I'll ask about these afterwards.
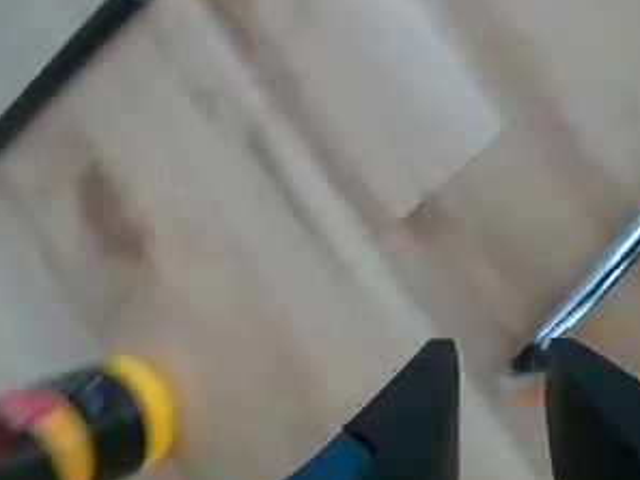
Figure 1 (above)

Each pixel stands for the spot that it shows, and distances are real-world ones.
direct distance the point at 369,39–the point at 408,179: 3.4 centimetres
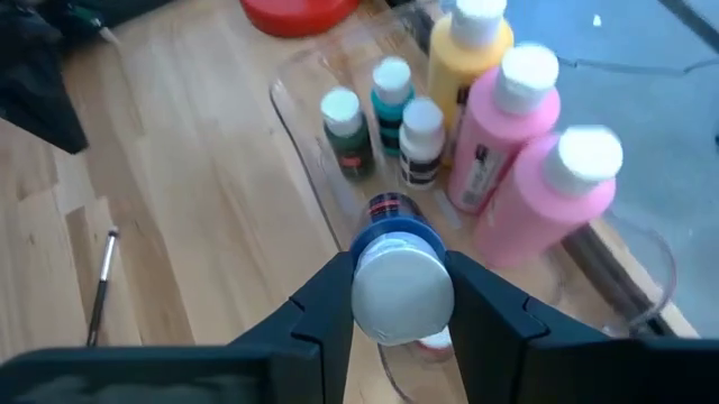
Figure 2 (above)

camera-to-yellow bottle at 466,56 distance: 20.9 centimetres
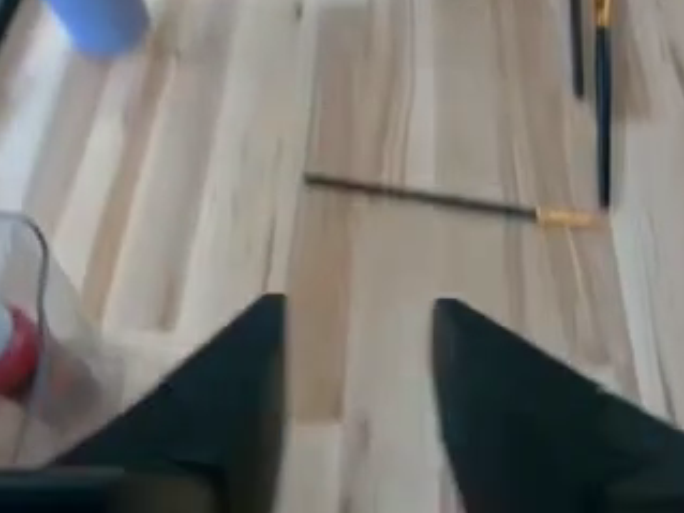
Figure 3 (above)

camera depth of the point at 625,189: 37.1 centimetres
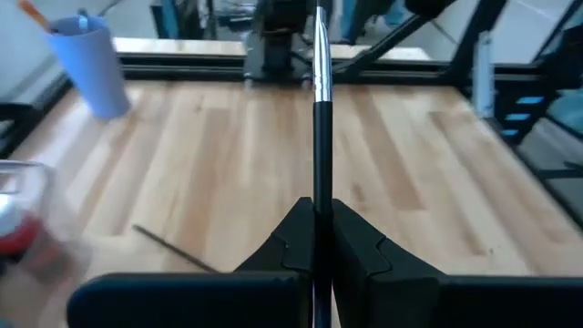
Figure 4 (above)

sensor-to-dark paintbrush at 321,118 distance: 9.1 centimetres
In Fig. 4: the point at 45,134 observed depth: 42.5 centimetres
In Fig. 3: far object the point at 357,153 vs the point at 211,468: the point at 357,153
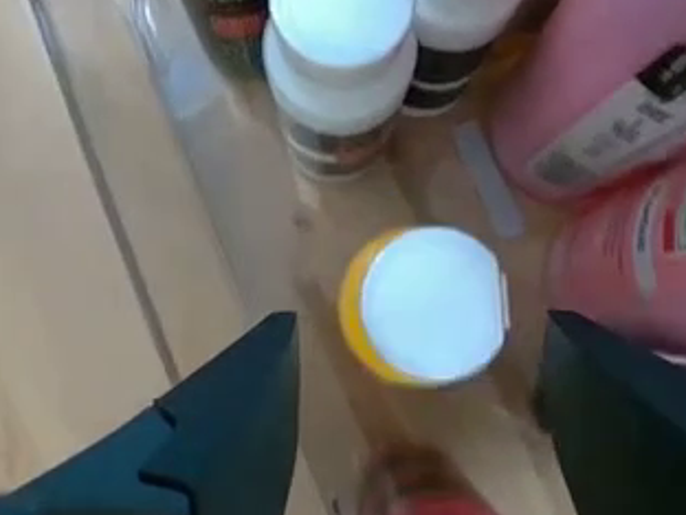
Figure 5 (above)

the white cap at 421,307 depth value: 12.4 centimetres
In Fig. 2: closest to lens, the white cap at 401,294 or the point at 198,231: the white cap at 401,294
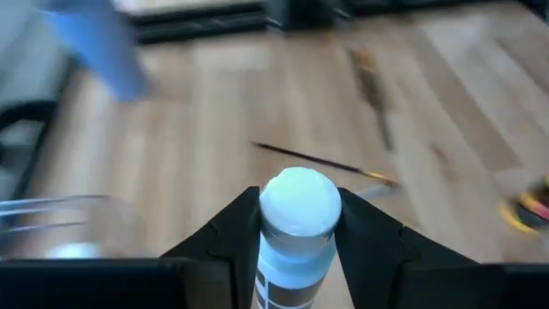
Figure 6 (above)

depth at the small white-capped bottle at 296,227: 8.7 centimetres
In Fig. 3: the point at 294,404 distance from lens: 33.5 centimetres
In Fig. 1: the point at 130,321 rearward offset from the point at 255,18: 3.7 centimetres
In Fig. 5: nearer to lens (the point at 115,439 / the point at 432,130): the point at 115,439
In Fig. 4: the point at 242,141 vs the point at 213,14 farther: the point at 213,14
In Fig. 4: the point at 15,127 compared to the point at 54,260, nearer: the point at 54,260
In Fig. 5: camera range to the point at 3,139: 22.9 centimetres
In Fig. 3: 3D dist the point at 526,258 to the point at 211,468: 31.7 centimetres
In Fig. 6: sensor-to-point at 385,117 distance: 35.5 centimetres
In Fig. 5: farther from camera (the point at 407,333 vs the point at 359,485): the point at 359,485
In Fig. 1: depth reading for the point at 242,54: 18.3 centimetres
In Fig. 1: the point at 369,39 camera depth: 16.3 centimetres
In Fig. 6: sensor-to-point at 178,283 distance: 3.4 centimetres
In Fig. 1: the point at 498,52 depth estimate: 14.6 centimetres
